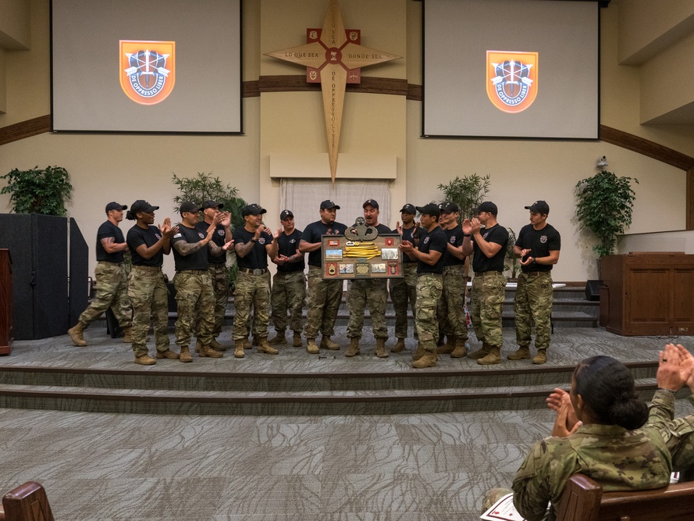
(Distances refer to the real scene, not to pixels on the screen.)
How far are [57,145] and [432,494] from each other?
9654 mm

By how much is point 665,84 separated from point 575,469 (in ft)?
33.4

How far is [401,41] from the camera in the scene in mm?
9448

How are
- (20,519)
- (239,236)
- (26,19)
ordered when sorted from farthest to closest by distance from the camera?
(26,19) > (239,236) > (20,519)

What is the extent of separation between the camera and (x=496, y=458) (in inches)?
133

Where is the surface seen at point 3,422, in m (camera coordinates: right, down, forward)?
(-2.84, 1.34, 4.11)

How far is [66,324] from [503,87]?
344 inches

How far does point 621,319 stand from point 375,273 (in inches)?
153

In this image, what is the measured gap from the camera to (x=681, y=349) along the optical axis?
5.79 ft

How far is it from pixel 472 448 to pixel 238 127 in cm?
785

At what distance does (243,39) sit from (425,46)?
3.54 meters

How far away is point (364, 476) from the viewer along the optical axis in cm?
311

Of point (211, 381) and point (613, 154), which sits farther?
point (613, 154)

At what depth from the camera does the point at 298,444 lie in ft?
12.0

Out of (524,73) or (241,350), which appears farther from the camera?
(524,73)

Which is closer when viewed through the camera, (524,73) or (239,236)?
(239,236)

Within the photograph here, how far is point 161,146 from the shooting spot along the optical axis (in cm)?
960

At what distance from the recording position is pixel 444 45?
9.63 meters

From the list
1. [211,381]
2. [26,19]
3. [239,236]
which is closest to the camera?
[211,381]

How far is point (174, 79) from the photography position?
9.52 m

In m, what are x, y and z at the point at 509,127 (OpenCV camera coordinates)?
(3.25, -2.66, 9.81)

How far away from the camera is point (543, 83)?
974 cm

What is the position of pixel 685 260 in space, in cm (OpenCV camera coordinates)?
(471, 0, 677)
